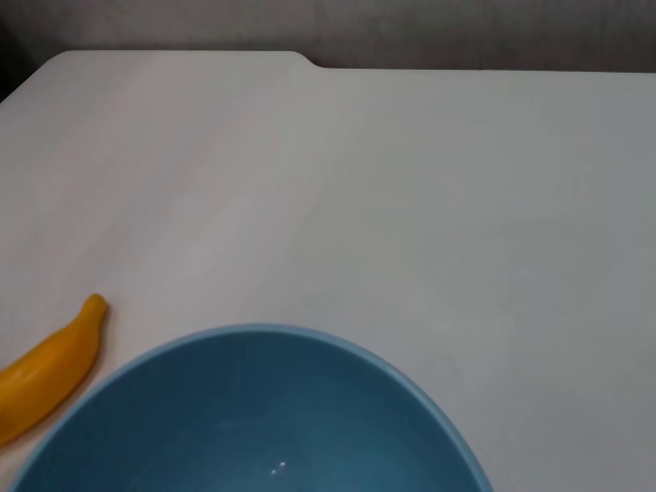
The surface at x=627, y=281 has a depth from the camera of 28 centimeters.
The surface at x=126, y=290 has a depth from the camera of 40 centimeters.
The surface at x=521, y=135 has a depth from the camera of 37 centimeters.
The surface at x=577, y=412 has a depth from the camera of 25 centimeters.
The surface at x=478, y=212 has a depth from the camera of 34 centimeters.
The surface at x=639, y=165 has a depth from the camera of 32 centimeters.
